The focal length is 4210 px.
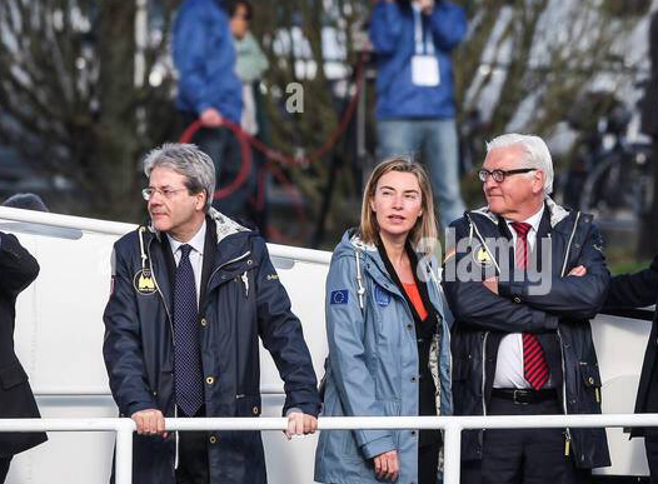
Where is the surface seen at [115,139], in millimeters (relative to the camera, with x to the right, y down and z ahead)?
(-1556, -748, 30847)

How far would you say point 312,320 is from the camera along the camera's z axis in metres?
12.7

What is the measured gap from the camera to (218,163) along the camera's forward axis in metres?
23.9

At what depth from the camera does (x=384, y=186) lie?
37.3ft

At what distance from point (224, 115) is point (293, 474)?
35.9 feet

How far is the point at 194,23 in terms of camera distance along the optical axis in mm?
22912

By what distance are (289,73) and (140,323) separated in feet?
57.8

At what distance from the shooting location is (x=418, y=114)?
926 inches

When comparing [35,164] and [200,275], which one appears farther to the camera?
[35,164]

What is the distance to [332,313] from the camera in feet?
37.2

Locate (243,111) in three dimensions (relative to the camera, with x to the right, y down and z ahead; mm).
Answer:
(-486, -739, 23974)

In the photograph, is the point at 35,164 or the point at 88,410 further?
the point at 35,164

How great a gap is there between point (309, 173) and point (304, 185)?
54 cm

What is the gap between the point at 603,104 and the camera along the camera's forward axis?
29.7m

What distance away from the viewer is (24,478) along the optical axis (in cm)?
1224

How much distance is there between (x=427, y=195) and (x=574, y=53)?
17668 millimetres

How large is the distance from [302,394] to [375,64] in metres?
13.1

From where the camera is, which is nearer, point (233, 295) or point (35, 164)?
point (233, 295)

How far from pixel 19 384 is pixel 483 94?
58.8 feet

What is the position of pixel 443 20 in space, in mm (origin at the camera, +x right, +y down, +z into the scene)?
(634, -1226, 23332)

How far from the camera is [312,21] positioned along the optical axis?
28.4m
